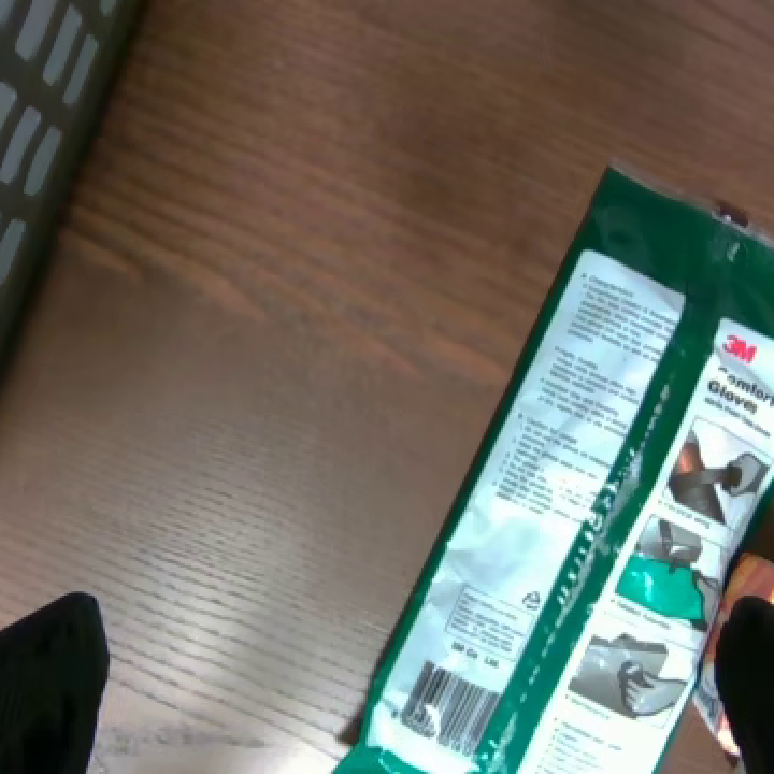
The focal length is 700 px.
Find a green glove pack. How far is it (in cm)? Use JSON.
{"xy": [695, 332], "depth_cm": 31.2}
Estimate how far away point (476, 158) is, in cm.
31.4
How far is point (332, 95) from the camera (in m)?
0.309
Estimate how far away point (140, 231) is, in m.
0.306
